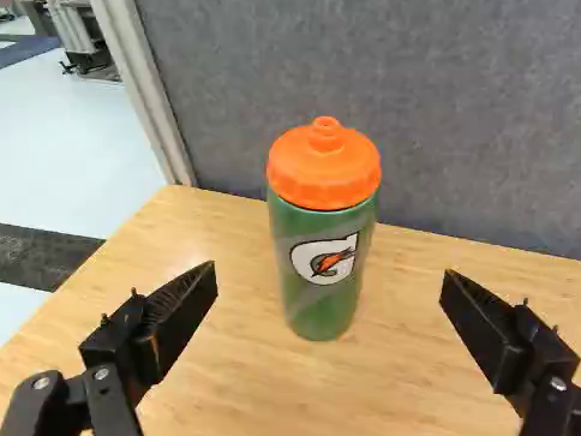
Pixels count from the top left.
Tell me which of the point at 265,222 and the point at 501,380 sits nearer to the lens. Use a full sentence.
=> Looking at the point at 265,222 and the point at 501,380, the camera sits closer to the point at 501,380.
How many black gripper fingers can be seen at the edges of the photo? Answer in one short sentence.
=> There are two black gripper fingers.
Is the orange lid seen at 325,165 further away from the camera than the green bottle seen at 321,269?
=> no
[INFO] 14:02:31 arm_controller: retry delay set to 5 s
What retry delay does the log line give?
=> 5 s
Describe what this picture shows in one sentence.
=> A green sports bottle with an orange lid stands on a light wooden table in front of a grey partition, with gripper fingers on either side.
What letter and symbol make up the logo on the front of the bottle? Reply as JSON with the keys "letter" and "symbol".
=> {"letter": "G", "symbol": "orange lightning bolt"}
